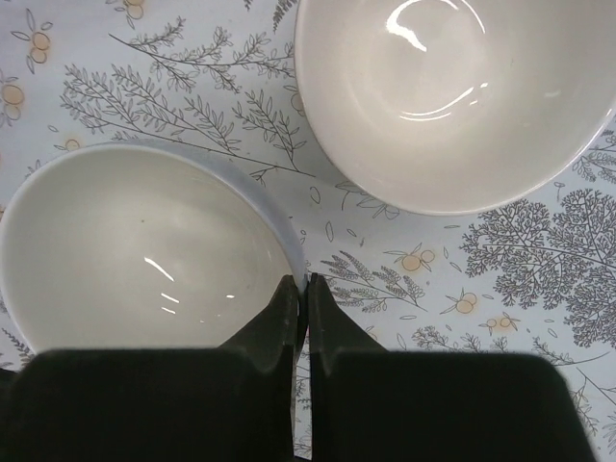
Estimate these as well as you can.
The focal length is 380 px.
What distance separates the white bowl at pixel (145,250) from the camera?
Answer:
Approximately 17.6 cm
Is the surface at (168,26) nearer the camera than the surface at (396,73) is?
Answer:
No
I need to know which is nearer the camera, the surface at (406,262) or the surface at (411,63).
Answer:
The surface at (411,63)
i need the depth for the surface at (301,59)
Answer:
Approximately 12.3 cm
please estimate depth for the surface at (309,93)
Answer:
Approximately 12.9 cm
